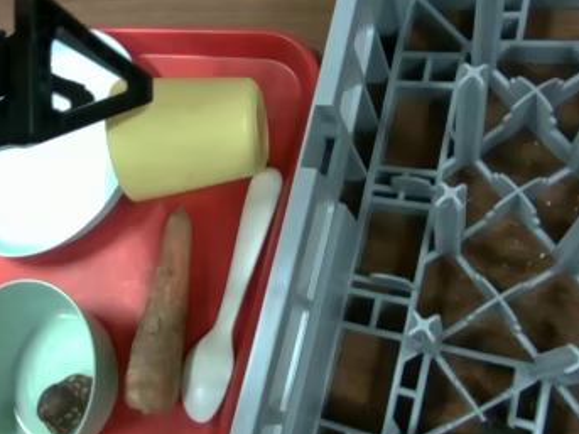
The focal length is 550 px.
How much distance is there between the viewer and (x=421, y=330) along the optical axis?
0.229 m

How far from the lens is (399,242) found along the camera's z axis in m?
0.310

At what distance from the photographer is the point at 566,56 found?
0.314 m

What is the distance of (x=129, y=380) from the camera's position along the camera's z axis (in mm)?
298

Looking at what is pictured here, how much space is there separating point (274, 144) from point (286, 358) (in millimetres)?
159

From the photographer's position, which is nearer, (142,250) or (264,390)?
(264,390)

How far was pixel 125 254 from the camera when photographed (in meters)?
0.361

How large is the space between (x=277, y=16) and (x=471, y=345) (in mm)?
250

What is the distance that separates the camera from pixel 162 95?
299 millimetres

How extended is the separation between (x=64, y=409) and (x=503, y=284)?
0.860ft

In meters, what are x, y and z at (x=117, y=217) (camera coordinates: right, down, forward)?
(-0.121, 0.000, 0.372)

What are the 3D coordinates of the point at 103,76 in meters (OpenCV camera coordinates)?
(-0.130, -0.098, 0.374)

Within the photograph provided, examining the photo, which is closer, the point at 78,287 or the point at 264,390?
the point at 264,390

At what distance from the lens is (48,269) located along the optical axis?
1.230ft

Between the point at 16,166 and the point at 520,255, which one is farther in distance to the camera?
the point at 16,166

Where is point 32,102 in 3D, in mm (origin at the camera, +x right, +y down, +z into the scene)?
(-108, -49, 219)

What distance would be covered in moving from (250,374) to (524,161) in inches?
7.45

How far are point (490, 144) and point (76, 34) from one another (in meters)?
0.217

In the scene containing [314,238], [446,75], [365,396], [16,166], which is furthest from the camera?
[16,166]

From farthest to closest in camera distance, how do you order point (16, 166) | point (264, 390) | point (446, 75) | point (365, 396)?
1. point (16, 166)
2. point (446, 75)
3. point (365, 396)
4. point (264, 390)

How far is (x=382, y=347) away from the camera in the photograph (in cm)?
29.6

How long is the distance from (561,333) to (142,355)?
21.3cm

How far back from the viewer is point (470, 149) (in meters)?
0.291
